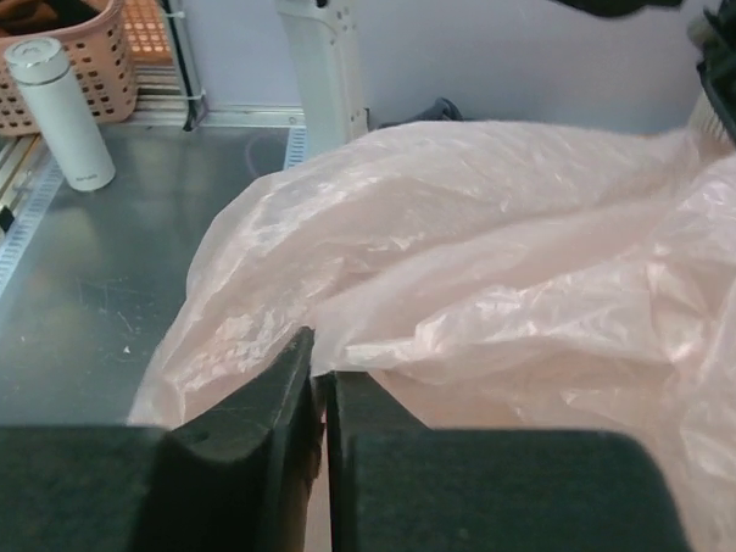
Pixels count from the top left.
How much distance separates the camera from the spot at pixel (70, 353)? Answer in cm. around 59.6cm
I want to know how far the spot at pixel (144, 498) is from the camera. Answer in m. around 0.030m
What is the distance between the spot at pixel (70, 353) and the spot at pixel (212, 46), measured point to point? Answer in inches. around 20.4in
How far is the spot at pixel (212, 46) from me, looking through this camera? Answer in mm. around 817mm
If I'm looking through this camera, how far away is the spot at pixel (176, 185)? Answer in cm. around 77.7cm
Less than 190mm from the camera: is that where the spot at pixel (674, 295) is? yes
